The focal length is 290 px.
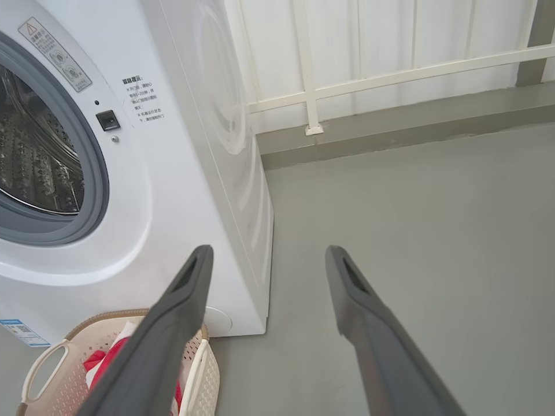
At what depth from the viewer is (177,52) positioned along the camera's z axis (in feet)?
1.071

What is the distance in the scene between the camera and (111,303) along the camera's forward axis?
0.502 m

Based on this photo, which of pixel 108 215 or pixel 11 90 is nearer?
pixel 108 215

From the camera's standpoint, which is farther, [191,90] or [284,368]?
[284,368]

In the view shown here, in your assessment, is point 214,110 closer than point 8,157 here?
Yes

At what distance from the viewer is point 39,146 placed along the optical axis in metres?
0.698

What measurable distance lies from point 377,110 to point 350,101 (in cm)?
13.3

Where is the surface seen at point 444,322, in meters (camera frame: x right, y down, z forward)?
(0.314, 0.216, 0.534)

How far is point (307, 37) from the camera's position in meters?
1.105

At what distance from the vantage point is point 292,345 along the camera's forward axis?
1.793 feet

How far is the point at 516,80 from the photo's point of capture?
125.7 centimetres

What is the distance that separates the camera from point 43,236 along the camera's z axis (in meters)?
0.442

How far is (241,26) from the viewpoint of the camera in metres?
1.134

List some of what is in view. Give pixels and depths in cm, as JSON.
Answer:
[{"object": "white railing", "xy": [413, 73], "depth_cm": 117.0}]

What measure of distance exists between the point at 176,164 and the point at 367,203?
687 millimetres

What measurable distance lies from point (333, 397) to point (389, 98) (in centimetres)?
125.6

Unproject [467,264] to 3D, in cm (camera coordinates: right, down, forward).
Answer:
(41.7, 12.6, 63.5)

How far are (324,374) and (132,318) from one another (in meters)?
0.371
